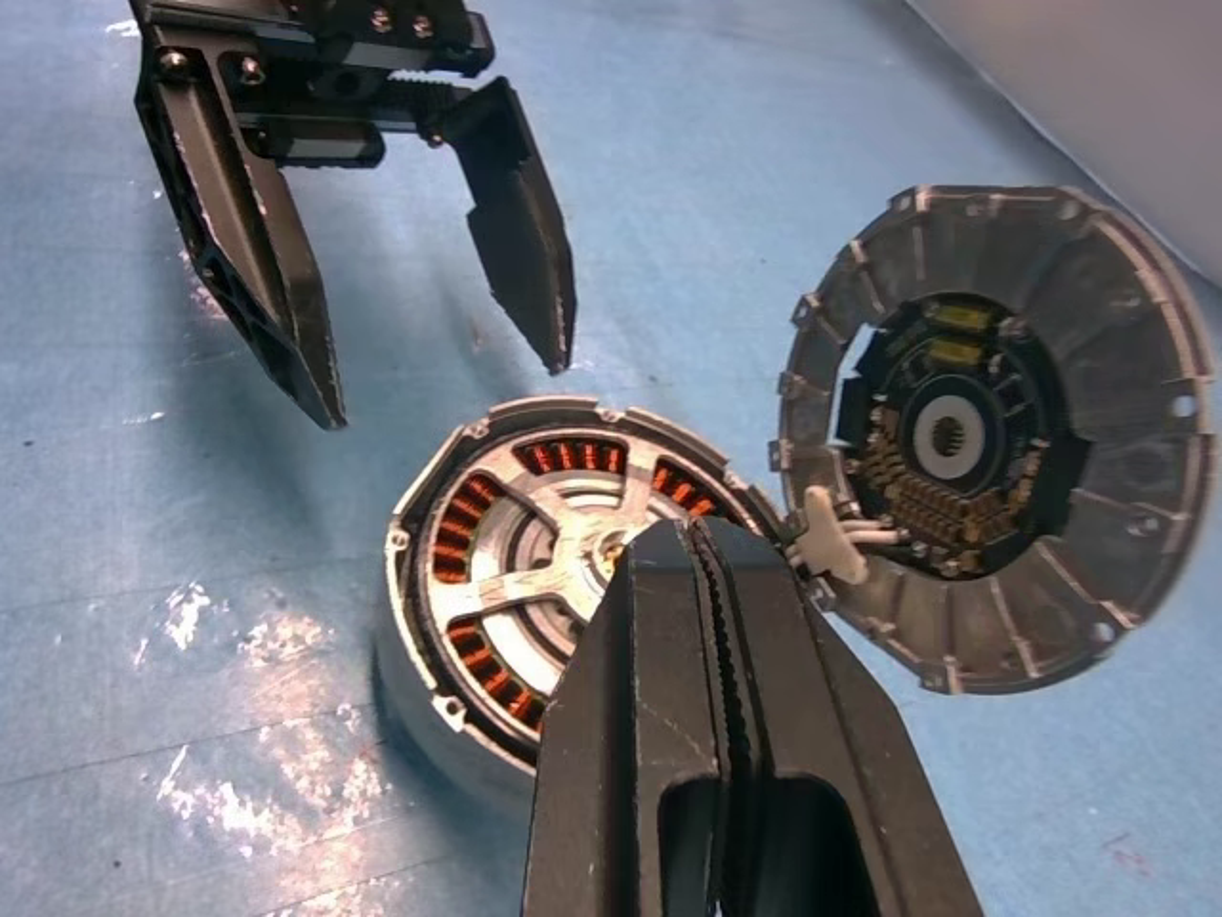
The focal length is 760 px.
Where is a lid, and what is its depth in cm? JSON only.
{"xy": [995, 381], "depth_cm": 13.3}
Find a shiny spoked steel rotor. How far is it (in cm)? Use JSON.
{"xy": [510, 533], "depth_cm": 16.1}
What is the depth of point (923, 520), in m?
0.149
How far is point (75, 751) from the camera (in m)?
0.138
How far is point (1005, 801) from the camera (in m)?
0.196
